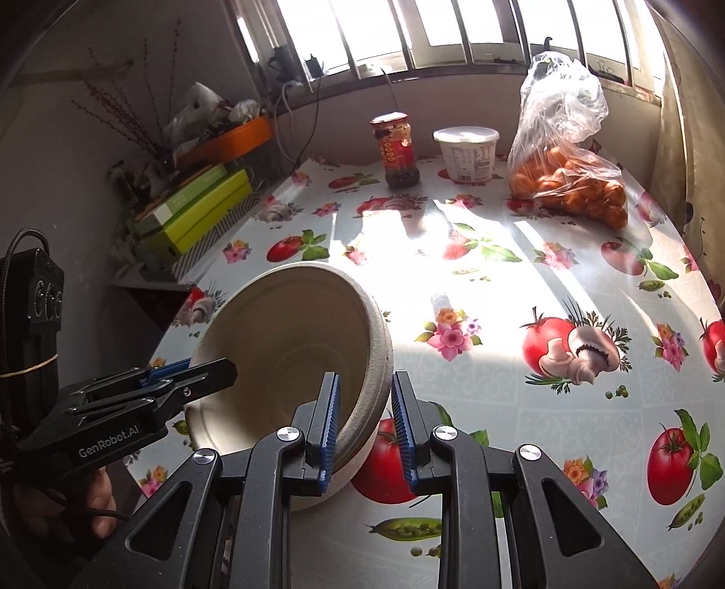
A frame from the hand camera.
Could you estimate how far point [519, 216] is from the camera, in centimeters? ~33.4 cm
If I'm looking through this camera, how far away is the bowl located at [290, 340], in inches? ~7.4 in
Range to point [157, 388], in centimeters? ~10.9 cm
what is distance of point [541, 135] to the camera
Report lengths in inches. ~11.3 in
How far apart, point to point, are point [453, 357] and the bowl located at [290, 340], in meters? ~0.133 m
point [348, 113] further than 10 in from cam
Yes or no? yes
